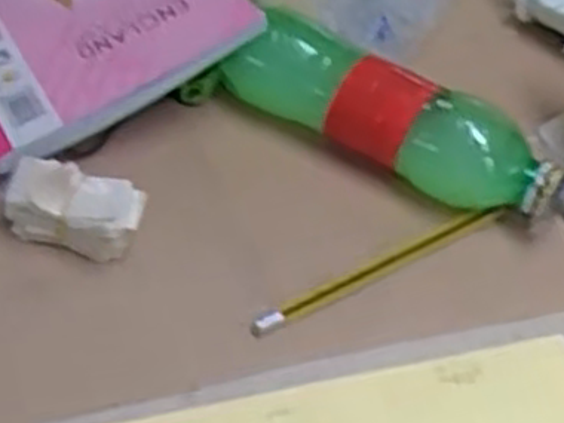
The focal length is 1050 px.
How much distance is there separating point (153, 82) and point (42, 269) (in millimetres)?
118

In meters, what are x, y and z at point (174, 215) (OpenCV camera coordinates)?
(-0.057, 0.002, 0.558)

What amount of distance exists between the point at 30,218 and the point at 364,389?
18.8 centimetres

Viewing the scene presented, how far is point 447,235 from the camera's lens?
576 mm

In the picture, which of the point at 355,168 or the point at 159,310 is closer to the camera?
the point at 159,310

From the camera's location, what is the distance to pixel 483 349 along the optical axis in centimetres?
53.8

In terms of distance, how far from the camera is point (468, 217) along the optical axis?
23.01 inches

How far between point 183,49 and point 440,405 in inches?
9.14

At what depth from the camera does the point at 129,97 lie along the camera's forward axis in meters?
0.564

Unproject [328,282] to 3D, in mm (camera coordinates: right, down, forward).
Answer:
(24, 36, 545)

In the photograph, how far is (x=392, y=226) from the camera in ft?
1.876

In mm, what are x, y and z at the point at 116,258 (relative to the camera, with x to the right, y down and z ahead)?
(-85, 25, 539)

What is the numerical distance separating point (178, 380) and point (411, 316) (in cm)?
12.6

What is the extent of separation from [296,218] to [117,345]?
116 mm

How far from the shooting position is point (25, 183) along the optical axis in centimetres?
52.8

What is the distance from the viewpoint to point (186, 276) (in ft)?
1.757

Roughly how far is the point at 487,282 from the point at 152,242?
17.7 centimetres

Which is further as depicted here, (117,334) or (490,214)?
(490,214)

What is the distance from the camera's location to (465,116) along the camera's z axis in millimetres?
576

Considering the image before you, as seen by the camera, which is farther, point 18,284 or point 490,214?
point 490,214

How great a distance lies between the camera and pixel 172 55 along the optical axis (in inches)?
22.69
